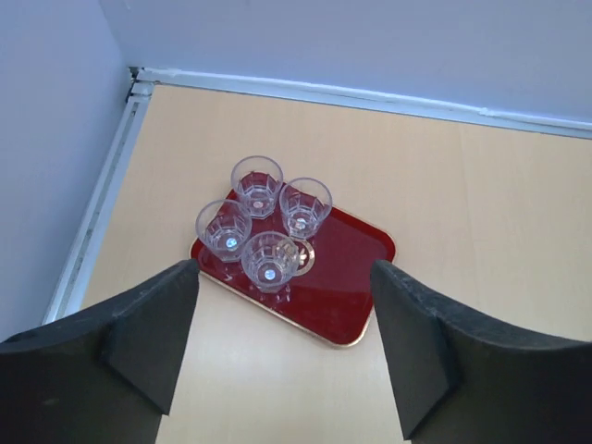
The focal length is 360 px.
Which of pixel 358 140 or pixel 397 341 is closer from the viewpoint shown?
pixel 397 341

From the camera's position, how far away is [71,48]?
0.460m

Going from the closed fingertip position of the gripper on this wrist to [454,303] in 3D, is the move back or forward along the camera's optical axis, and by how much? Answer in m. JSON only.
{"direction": "back", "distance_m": 0.053}

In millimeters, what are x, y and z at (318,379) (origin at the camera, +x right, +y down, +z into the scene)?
(24, 178, 421)

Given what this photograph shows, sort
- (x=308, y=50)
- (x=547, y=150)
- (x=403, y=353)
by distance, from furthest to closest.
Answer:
1. (x=547, y=150)
2. (x=308, y=50)
3. (x=403, y=353)

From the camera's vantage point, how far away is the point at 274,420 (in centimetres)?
40.0

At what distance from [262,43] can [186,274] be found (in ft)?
1.666

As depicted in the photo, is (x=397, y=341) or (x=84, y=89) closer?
(x=397, y=341)

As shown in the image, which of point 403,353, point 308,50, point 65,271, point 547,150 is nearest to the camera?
point 403,353

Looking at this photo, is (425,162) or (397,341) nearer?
(397,341)

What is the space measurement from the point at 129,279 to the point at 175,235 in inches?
3.09

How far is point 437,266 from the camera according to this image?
1.607 feet

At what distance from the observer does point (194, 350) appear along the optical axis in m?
0.424

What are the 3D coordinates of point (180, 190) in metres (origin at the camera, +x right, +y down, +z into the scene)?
(-0.166, -0.052, 0.509)

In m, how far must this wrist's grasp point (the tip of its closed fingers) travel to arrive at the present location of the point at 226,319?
0.318

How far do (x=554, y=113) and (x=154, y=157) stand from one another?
0.661 meters

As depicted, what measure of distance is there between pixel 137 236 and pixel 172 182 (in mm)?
90

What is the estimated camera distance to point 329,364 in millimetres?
428

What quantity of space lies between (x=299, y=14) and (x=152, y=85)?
272 mm

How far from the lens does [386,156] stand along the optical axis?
0.558 m

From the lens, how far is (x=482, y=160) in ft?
1.868

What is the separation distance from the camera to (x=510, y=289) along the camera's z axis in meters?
0.484

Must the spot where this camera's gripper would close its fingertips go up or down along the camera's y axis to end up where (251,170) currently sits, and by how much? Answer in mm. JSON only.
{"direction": "up", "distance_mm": 94}

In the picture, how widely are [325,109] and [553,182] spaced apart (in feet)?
1.240

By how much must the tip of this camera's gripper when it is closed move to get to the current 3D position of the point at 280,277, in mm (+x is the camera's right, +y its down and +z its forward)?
(-17, 47, 310)

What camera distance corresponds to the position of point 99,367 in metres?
0.077

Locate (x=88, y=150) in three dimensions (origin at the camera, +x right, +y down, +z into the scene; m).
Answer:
(-0.304, -0.112, 0.520)
